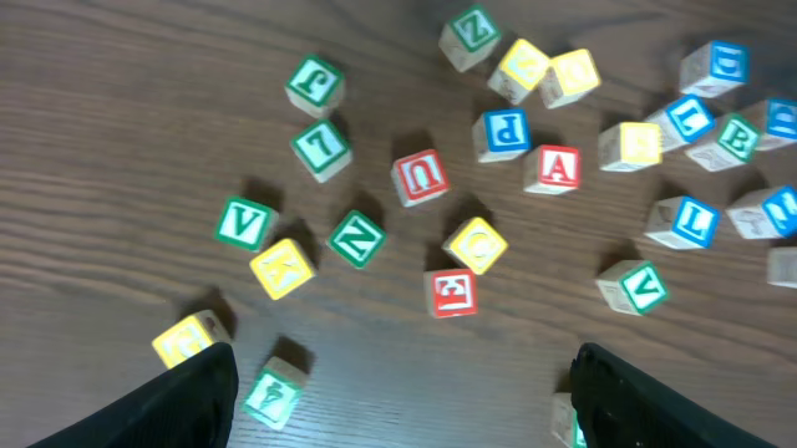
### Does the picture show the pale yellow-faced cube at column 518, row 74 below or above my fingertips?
Above

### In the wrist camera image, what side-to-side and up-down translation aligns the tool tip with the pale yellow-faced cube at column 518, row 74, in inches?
Right by 3.3 in, up by 1.6 in

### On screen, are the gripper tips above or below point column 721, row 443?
Above

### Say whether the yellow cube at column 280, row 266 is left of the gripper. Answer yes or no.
Yes

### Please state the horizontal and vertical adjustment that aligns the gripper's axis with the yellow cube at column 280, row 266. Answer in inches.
Left by 3.1 in, down by 2.7 in

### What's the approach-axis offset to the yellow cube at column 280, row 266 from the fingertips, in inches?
6.0 in

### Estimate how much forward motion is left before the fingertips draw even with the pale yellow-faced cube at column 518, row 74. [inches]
9.4 in

